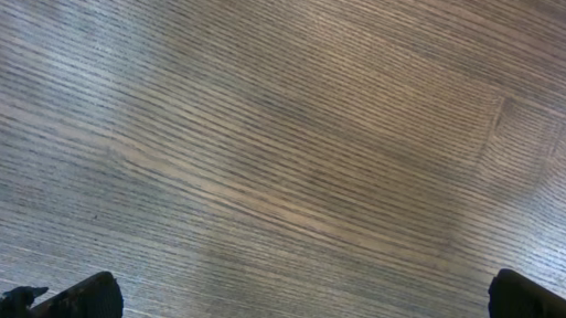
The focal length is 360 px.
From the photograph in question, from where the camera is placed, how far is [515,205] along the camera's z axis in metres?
0.177

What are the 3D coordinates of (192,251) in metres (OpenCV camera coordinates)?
(-0.040, 0.041, 0.163)

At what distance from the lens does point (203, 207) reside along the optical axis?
16.3 centimetres

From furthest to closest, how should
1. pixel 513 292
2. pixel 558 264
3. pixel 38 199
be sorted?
1. pixel 558 264
2. pixel 38 199
3. pixel 513 292

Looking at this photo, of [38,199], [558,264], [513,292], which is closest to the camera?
[513,292]

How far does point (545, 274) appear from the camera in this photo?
179 millimetres

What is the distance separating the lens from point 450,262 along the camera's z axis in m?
0.174

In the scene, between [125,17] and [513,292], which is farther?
[125,17]

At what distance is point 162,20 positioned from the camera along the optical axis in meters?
0.161

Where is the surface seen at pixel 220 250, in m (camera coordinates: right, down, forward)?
(-0.028, 0.041, 0.164)

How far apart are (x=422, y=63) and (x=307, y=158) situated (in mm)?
73

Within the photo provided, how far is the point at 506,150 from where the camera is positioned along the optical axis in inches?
6.92

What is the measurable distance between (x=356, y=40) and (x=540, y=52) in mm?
99

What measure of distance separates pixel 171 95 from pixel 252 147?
0.042m

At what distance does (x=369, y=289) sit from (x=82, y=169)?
0.141 m

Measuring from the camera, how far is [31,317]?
71 millimetres

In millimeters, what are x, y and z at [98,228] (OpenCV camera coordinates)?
(-79, 30, 160)

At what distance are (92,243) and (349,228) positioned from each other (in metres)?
0.115

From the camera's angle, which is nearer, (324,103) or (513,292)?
(513,292)

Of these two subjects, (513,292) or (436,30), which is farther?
(436,30)

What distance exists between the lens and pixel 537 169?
0.582 feet

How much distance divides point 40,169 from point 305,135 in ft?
0.374

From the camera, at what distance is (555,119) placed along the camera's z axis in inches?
7.00
